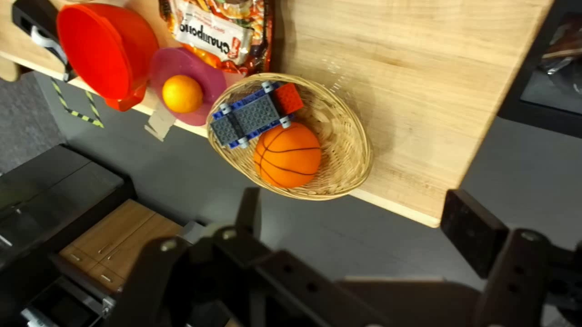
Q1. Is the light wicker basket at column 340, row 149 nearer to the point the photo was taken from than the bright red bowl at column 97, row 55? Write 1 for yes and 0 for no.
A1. 1

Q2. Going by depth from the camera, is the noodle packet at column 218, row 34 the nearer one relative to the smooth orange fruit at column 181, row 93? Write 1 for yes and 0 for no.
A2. 1

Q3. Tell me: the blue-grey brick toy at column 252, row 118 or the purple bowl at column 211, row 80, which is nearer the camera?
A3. blue-grey brick toy

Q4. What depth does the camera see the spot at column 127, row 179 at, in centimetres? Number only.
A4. 283.6

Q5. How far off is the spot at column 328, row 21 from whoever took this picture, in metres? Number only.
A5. 0.368

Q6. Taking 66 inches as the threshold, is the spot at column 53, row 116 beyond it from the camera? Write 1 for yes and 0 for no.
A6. 1

